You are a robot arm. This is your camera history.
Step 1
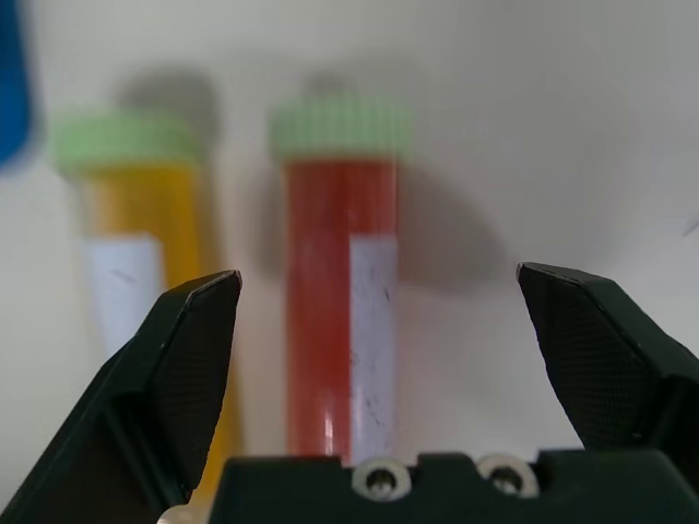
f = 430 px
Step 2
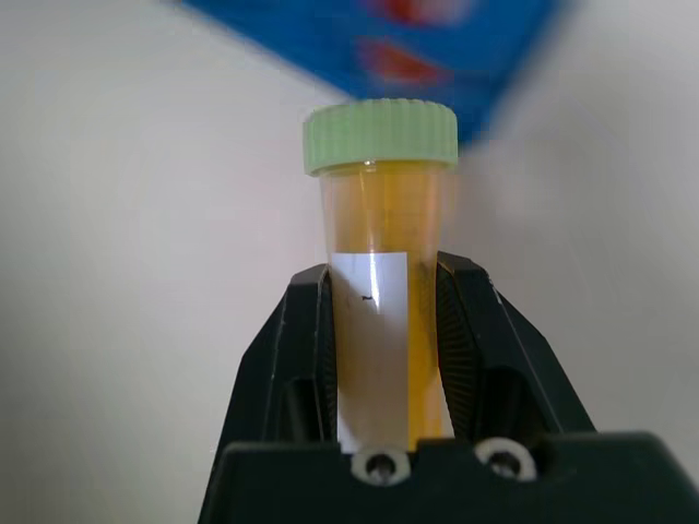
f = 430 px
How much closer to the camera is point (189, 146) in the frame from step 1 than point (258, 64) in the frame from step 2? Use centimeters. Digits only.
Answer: 4.7
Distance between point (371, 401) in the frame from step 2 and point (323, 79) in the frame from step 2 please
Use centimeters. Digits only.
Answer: 11.4
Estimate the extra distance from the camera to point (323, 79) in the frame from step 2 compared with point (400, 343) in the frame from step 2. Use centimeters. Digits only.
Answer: 6.8
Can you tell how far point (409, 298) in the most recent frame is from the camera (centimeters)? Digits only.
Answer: 8.4
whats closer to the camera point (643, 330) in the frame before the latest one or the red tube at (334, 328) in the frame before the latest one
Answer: point (643, 330) in the frame before the latest one
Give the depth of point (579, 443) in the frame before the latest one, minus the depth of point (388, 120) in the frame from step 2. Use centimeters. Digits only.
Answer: 2.6
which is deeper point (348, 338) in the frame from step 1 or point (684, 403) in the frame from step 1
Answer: point (348, 338) in the frame from step 1
